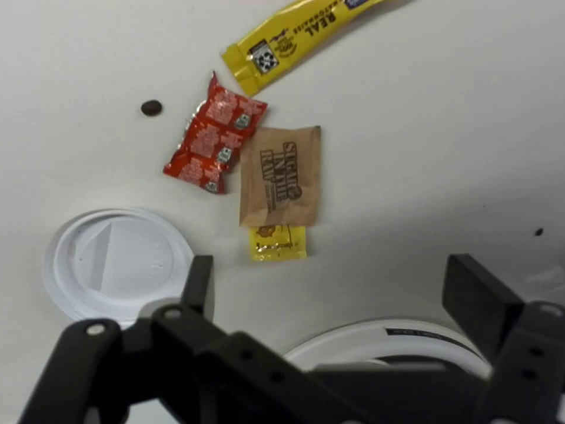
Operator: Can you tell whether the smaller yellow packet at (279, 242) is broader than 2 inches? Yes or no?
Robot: No
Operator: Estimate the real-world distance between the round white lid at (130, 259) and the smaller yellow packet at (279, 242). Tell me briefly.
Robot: approx 3.9 inches
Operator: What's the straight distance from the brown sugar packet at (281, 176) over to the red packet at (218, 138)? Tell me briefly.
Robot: About 1.7 inches, straight-line.
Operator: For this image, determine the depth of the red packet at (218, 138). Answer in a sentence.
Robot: It's roughly 9.7 inches from the lens.
